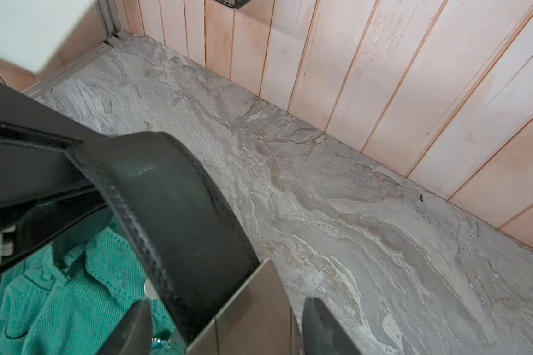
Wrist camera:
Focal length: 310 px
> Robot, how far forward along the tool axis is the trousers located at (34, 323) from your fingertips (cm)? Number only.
16.0
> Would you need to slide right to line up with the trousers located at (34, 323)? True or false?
False.
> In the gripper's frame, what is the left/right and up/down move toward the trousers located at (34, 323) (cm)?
22.1 left, then 23.8 down
